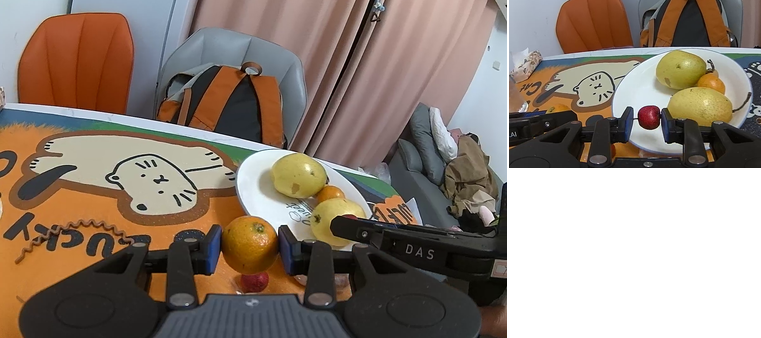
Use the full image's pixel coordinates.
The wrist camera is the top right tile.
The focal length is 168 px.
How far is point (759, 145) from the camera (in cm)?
5.7
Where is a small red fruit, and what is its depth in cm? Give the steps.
Pixel: (649, 117)
Endpoints: (648, 105), (650, 129)
Size in the image = sqrt((650 - 648)**2 + (129 - 105)**2) = 24 px
True size ~ 1.9 cm
Distance = focal length * true size / size in the image = 168 * 1.9 / 24 = 13.3 cm
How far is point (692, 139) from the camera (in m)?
0.074
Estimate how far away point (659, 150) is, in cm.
17.0
